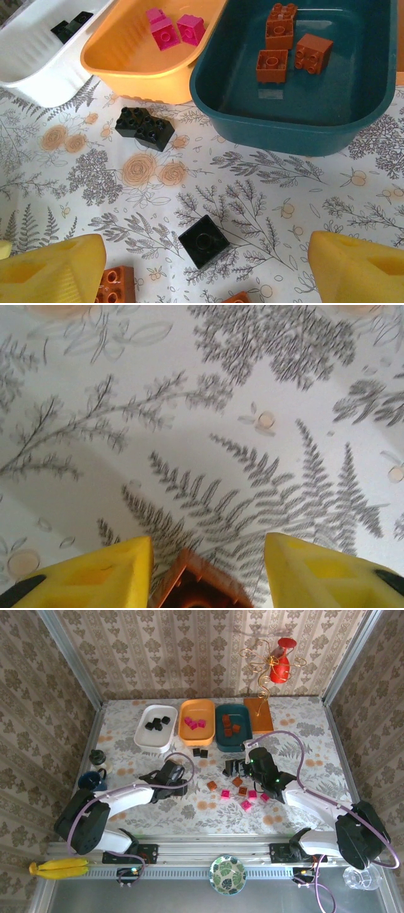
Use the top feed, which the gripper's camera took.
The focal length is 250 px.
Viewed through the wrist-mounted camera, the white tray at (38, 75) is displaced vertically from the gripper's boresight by 0.029 m up.
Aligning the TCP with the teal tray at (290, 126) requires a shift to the right.
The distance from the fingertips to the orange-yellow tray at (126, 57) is 0.335 m.
